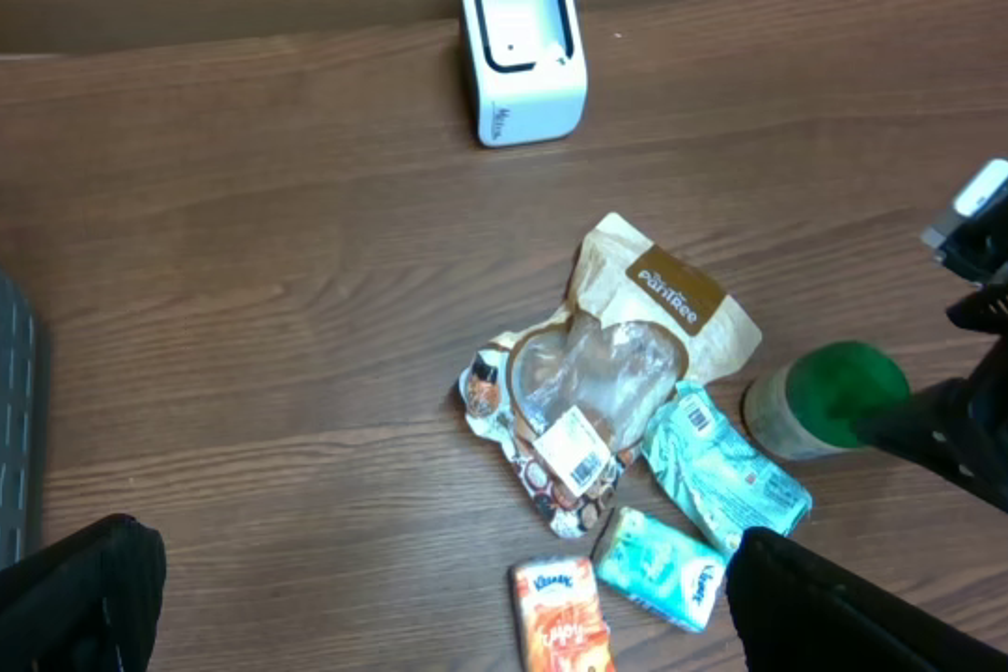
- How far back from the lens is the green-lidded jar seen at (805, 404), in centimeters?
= 38.0
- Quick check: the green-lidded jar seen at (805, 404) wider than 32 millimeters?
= yes
